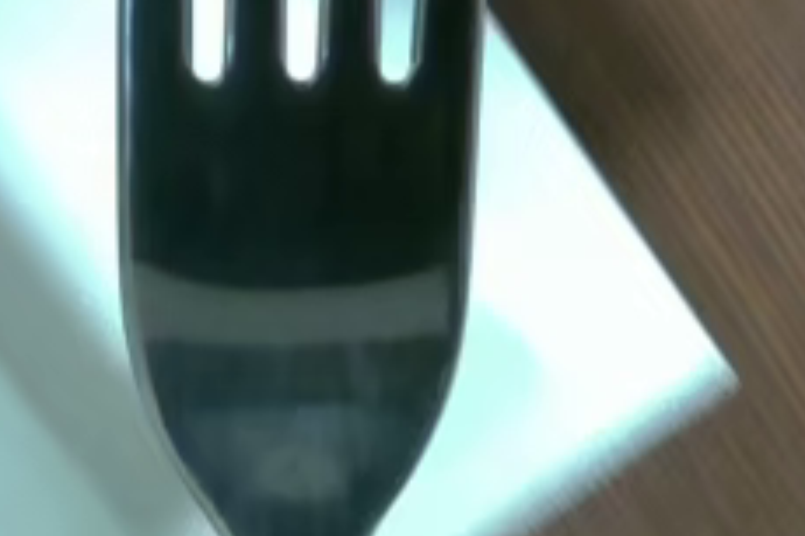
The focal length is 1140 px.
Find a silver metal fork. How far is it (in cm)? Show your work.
Position in the image: (292, 176)
Endpoints: (123, 285), (462, 302)
Size in pixels = √((462 - 123)² + (302 - 285)²) = 339 px
True size ≈ 2.6 cm
Distance from the camera = focal length · true size / size in pixels = 1140 · 2.6 / 339 = 8.7 cm
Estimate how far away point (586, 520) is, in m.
0.232
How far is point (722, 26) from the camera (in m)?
0.222
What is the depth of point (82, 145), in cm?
21.9
